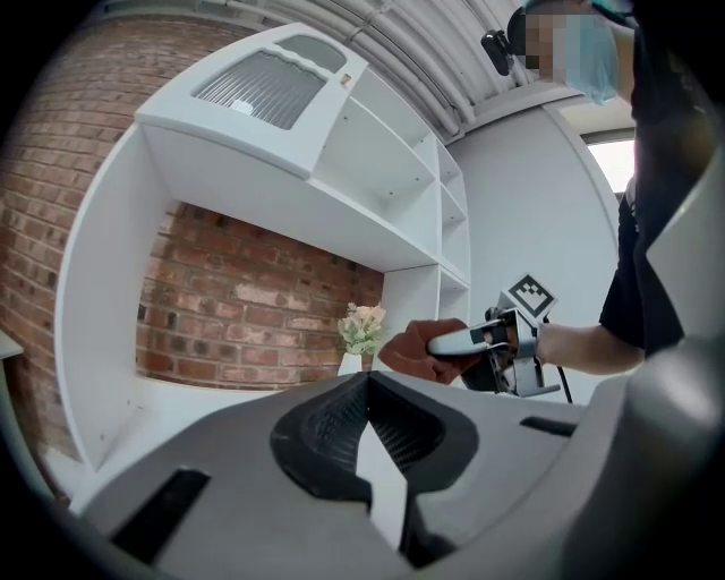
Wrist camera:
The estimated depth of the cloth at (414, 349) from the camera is 20.9 cm.
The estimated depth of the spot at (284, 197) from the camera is 27.5 cm.
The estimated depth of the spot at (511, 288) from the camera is 19.4 cm.
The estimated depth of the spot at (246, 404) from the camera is 6.0 cm.
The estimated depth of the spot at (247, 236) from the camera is 43.1 cm.
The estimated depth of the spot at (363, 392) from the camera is 9.6 cm.
